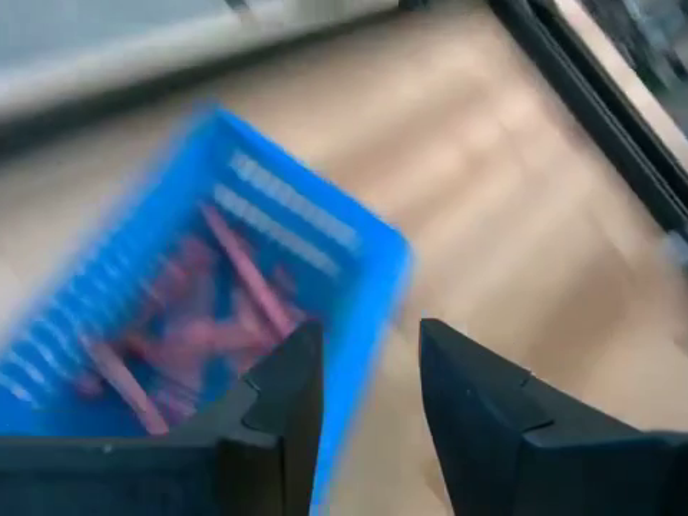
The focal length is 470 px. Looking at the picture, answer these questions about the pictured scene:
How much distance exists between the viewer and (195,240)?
233 millimetres

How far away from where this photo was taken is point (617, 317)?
37.5 cm

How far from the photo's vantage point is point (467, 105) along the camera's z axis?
390 millimetres

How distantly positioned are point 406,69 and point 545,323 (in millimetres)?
221

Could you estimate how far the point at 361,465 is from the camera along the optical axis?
23.4 centimetres

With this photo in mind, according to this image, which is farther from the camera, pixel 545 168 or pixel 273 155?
pixel 545 168

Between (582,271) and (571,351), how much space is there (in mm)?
76

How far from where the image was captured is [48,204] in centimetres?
21.0

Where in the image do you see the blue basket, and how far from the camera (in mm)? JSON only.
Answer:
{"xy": [181, 337], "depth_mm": 208}

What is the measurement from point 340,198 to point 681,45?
10.114 feet

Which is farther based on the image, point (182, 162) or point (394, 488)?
point (394, 488)

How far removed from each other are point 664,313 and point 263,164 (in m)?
0.381

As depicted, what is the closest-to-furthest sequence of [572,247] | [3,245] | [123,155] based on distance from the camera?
[3,245] → [123,155] → [572,247]

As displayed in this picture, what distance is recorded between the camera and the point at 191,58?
0.855 ft

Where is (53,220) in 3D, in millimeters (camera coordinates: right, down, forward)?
(-134, -17, 209)

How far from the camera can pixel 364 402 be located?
24.7 centimetres

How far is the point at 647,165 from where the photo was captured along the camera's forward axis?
46.1 cm

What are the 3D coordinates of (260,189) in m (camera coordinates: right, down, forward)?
(-0.041, -0.033, 0.228)
